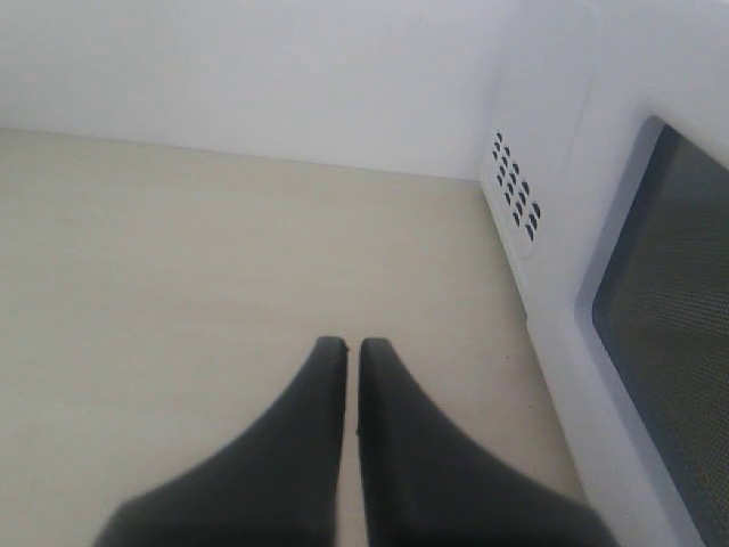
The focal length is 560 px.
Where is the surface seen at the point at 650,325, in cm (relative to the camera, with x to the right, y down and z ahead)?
(15.0, 4.0, 29.3)

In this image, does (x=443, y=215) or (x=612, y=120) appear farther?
(x=443, y=215)

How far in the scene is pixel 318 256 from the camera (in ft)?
1.667

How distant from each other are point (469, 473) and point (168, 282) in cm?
42.4

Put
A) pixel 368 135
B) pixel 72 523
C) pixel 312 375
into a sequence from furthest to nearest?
pixel 368 135 → pixel 72 523 → pixel 312 375

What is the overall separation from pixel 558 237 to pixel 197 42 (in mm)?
432

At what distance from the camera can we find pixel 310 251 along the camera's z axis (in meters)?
0.514

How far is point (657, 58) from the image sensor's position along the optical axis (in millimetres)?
290

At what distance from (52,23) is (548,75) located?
1.659ft

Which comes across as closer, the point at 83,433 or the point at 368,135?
the point at 83,433

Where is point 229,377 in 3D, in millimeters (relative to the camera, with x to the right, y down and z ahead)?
(-88, 86, 374)

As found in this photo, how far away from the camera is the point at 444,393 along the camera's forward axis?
379 millimetres

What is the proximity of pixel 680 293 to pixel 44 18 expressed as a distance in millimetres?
639

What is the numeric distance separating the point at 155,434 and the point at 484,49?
0.480m

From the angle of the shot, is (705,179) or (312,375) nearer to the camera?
(312,375)

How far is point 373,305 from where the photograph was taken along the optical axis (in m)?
0.454

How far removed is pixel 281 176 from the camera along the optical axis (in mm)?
644

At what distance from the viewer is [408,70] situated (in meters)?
0.607

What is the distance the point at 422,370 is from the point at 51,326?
10.39 inches

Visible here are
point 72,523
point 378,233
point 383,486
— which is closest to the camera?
point 383,486

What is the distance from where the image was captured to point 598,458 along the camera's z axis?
1.007ft

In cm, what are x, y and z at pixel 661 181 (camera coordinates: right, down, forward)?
(15.6, -3.5, 29.6)

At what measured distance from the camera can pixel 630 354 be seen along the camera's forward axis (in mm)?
309
